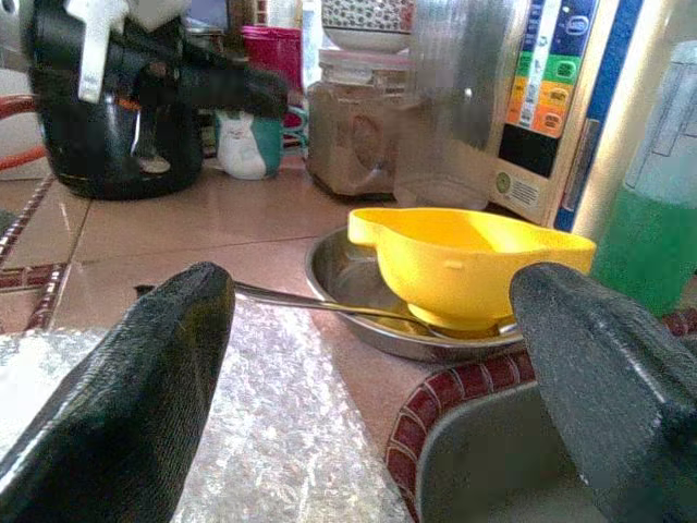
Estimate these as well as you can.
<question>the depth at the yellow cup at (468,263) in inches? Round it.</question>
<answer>9 in</answer>
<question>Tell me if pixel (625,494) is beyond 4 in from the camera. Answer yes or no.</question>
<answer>no</answer>
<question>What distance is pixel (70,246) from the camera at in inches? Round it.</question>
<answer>14 in</answer>
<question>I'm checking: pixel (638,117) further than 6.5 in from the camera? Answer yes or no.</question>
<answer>yes</answer>
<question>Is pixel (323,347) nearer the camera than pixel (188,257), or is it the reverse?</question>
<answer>pixel (323,347)</answer>
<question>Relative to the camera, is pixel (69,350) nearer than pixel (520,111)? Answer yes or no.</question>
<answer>yes</answer>
